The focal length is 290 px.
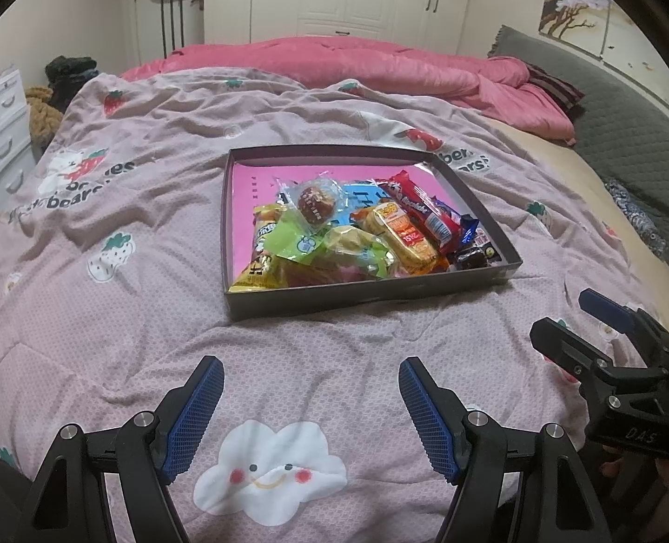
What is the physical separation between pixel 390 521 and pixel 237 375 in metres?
0.149

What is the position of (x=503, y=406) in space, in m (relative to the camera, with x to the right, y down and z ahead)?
(0.144, 0.110, 0.190)

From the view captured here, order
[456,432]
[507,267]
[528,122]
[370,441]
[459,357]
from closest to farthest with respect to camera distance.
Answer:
[456,432]
[370,441]
[459,357]
[507,267]
[528,122]

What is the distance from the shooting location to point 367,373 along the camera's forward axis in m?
0.201

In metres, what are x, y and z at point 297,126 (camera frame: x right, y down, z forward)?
(-0.057, -0.241, 0.431)

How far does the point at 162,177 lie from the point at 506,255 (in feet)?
1.391

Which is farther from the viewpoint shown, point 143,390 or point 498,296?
point 498,296

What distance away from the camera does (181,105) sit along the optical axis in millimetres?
428

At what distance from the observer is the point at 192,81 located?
1.531ft

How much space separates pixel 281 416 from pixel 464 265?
0.206 meters

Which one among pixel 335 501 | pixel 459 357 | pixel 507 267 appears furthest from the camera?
pixel 507 267

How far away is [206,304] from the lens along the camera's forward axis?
20.9cm

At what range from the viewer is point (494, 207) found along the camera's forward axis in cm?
37.4

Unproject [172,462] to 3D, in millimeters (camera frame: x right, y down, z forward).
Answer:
(-43, 52, 56)

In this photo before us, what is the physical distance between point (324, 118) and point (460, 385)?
45.1 cm

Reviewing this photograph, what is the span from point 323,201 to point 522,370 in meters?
0.235

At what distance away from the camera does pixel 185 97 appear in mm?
440

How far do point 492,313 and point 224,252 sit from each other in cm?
25.6

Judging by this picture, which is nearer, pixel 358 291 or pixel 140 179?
pixel 358 291

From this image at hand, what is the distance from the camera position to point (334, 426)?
0.564 ft

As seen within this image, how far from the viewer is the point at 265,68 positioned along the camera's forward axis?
0.549 metres

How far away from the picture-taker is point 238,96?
45.2cm

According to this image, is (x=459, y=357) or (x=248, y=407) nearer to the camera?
(x=248, y=407)
